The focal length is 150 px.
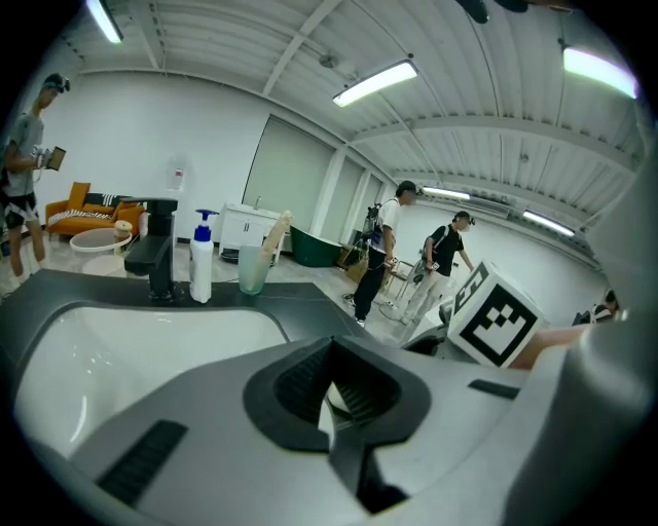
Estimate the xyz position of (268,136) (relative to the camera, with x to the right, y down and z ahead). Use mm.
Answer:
(-1043, -2163, 2143)

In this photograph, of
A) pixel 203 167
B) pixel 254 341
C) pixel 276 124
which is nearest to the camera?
pixel 254 341

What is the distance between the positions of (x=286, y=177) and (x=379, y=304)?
2.77 metres

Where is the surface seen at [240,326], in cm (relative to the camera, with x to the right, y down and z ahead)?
(-16.8, 12.3, 25.6)

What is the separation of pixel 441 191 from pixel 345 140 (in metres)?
2.40

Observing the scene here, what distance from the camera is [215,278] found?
149.6 centimetres

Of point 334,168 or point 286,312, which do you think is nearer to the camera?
point 286,312

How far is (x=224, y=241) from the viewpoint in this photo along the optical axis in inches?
78.20

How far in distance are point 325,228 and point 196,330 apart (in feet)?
11.20

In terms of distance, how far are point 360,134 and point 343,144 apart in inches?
18.13

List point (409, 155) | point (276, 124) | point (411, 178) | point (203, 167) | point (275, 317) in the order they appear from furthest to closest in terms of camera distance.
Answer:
point (411, 178) > point (409, 155) > point (276, 124) > point (203, 167) > point (275, 317)

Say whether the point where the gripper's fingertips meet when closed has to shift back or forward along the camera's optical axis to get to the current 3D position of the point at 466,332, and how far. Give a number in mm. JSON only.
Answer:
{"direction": "back", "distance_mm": 21}

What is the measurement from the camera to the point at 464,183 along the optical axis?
231.2cm

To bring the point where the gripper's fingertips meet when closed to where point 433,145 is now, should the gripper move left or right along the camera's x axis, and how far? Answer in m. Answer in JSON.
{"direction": "right", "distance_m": 1.744}

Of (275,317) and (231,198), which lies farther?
(231,198)

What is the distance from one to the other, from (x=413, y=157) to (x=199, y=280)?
12.414 ft

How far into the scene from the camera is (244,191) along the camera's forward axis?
7.400ft

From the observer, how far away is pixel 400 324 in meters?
1.86

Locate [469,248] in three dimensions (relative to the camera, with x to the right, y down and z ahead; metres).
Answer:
(3.271, -0.308, 2.896)

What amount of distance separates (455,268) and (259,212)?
424.0 cm

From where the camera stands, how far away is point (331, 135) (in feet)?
8.65

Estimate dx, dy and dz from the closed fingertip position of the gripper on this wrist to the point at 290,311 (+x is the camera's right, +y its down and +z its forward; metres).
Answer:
(-0.094, 0.059, 0.218)

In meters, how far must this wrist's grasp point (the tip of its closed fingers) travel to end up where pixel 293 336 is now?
0.19

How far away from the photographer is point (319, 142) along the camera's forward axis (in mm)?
2690

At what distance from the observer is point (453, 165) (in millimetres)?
2210

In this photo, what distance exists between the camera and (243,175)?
2.12 metres

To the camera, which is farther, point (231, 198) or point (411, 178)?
point (411, 178)
